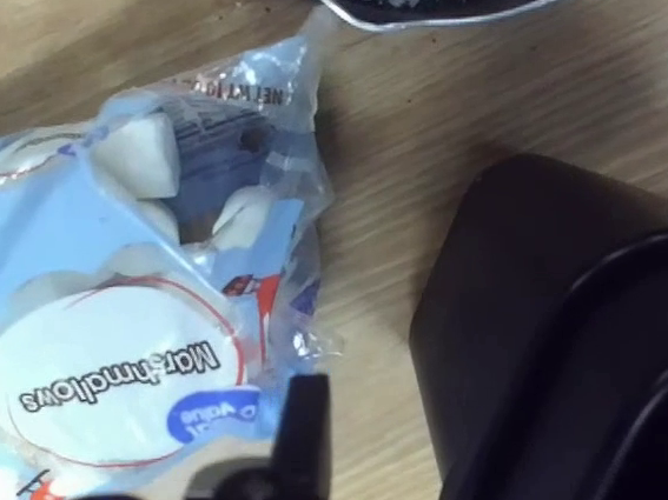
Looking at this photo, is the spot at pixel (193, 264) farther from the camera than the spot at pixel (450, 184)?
no

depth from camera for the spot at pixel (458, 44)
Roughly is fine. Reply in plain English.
It's 13 in away.

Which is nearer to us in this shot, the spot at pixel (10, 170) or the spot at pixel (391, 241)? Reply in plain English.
The spot at pixel (10, 170) sits closer.

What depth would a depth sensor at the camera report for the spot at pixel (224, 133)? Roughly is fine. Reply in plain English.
Maybe 13 in.

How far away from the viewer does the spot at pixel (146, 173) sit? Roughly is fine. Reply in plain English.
The spot at pixel (146, 173) sits about 12 in away.

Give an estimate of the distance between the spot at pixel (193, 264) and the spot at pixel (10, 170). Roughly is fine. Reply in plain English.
About 3 in, straight-line.

